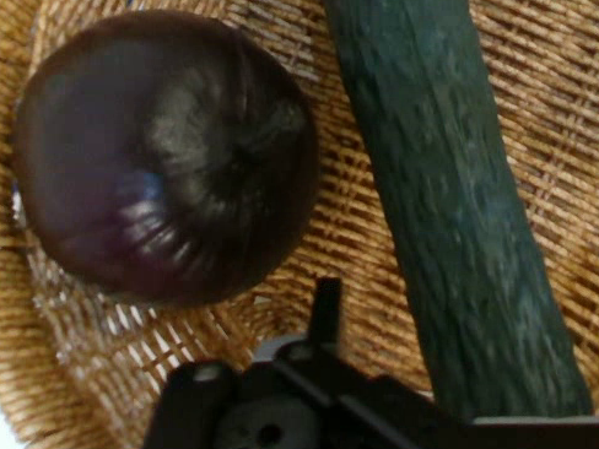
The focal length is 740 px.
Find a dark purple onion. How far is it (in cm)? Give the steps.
Pixel: (162, 156)
Edge pixels: (14, 171), (317, 146)
Size in the image = sqrt((317 - 14)^2 + (171 - 146)^2) = 304 px
Physical size: about 7.6 cm
Depth = focal length * physical size / size in the image = 740 * 7.6 / 304 = 18.5 cm
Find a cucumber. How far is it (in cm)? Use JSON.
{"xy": [446, 161], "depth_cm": 18.2}
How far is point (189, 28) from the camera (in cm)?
19.1
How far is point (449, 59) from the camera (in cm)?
18.7
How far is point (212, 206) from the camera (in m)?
0.18
